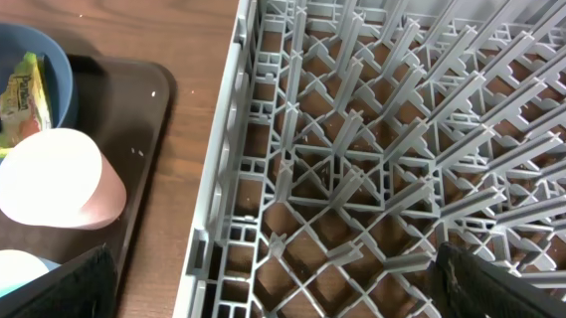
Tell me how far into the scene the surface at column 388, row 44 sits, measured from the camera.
About 39.4cm

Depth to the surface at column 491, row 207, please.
About 31.5cm

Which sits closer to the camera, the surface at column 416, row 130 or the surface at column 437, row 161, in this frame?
The surface at column 416, row 130

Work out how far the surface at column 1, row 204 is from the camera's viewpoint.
About 22.0cm

